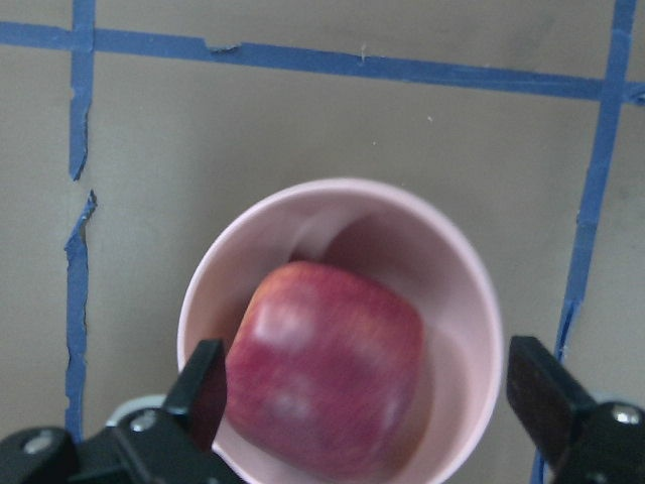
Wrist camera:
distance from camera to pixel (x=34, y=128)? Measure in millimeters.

214 mm.

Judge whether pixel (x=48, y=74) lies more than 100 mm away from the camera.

Yes.

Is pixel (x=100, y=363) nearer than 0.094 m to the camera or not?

No.

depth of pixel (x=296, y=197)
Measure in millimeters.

205 mm.

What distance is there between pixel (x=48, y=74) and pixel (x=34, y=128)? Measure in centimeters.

2.5 cm.

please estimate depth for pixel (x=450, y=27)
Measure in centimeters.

21.2 cm.

